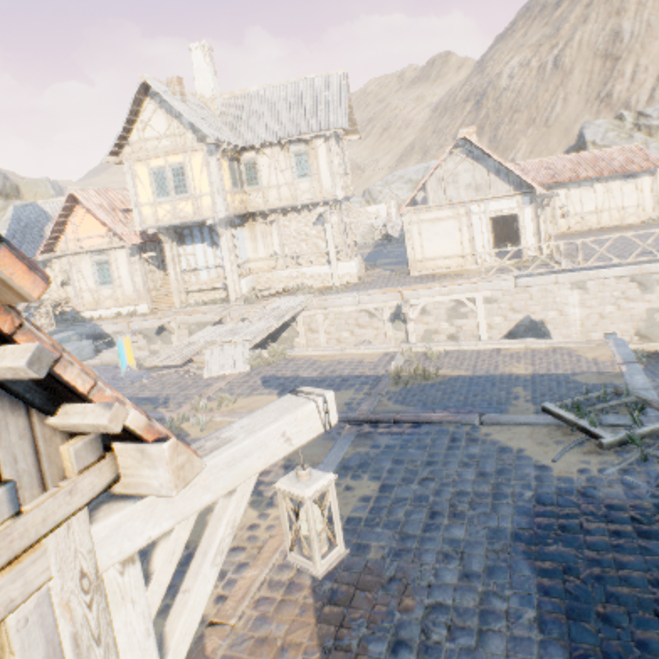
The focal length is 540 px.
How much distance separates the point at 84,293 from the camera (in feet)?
85.8

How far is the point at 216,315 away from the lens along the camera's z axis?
21704 mm

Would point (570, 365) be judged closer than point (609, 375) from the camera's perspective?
No

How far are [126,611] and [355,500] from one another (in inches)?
216

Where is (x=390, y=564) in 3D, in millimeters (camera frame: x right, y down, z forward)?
(662, 2508, 6311)

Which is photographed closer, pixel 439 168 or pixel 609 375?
pixel 609 375

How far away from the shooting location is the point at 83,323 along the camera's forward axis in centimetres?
2447

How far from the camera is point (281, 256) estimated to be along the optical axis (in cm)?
2573

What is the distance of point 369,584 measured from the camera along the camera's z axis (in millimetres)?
6061

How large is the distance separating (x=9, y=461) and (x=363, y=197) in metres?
45.2

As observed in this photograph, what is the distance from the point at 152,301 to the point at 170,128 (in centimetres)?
868

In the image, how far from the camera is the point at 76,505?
2110mm

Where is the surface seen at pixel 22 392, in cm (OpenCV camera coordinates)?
(-107, 21, 190)

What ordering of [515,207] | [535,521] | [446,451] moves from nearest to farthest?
1. [535,521]
2. [446,451]
3. [515,207]

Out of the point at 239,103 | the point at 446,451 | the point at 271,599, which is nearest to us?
the point at 271,599

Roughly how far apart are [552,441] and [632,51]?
7182 cm

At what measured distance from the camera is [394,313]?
21790 millimetres

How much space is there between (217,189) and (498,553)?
18.7 metres

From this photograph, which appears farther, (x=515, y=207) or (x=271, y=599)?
(x=515, y=207)

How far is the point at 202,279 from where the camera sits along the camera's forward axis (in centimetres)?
2511

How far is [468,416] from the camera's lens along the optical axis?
9473 millimetres

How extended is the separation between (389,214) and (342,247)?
18.7 m

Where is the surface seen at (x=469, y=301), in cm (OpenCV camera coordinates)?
(543, -120, 2109)
